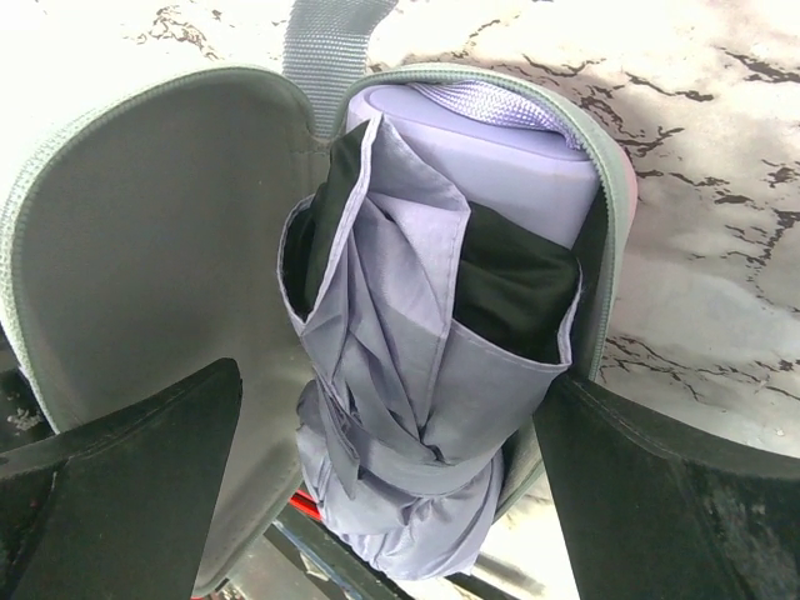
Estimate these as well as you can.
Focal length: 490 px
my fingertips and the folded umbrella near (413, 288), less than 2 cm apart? No.
